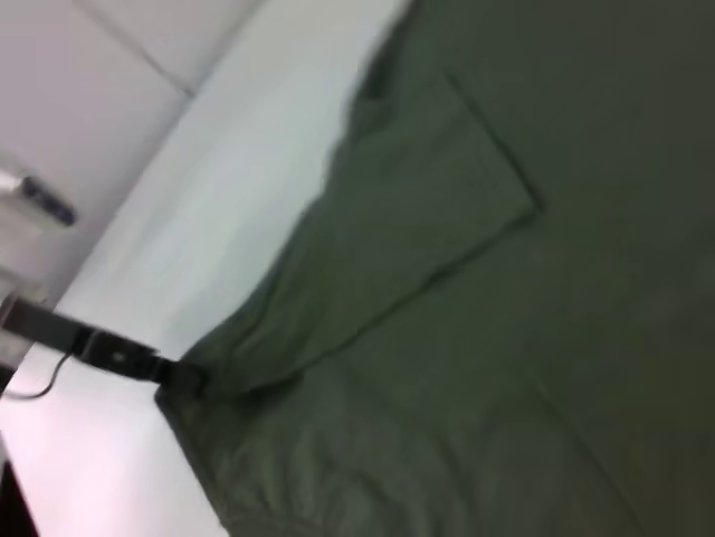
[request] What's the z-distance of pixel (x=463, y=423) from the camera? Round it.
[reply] 35 cm
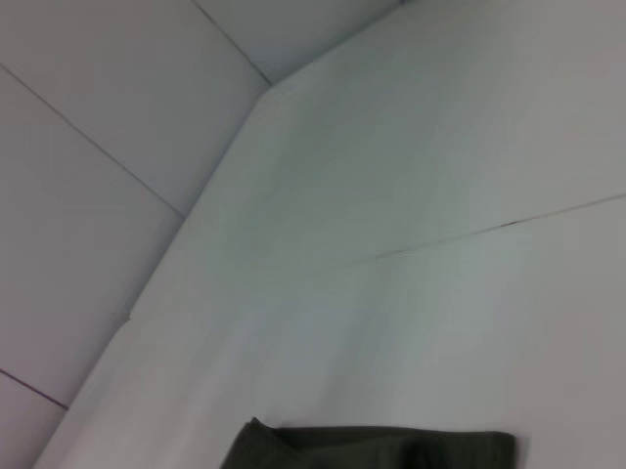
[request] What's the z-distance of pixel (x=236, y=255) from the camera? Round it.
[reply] 83 cm
